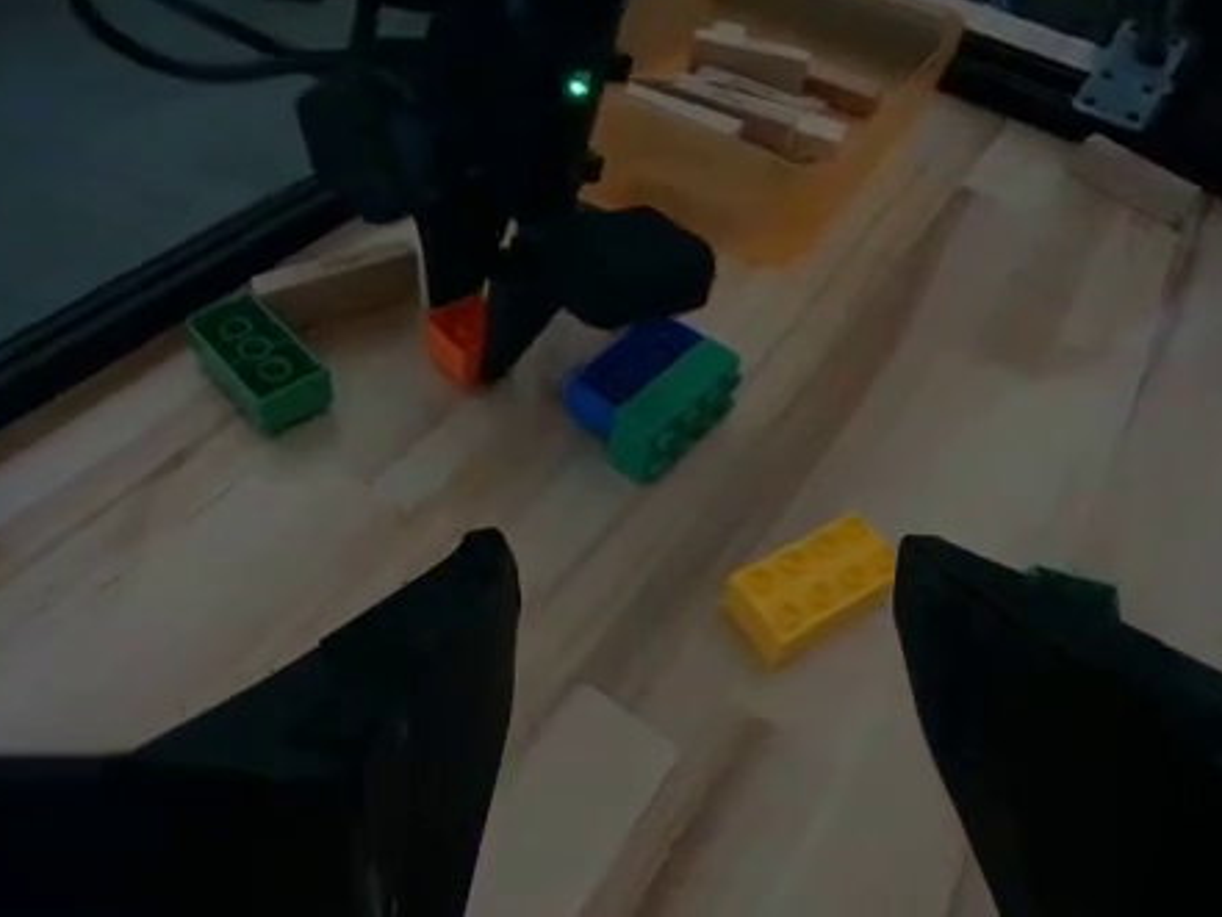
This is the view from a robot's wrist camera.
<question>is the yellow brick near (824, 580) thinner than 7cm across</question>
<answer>Yes</answer>
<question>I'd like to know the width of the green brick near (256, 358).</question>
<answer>3.6cm</answer>
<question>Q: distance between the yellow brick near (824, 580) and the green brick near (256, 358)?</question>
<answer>24.5cm</answer>
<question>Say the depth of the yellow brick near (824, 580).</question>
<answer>32.8cm</answer>
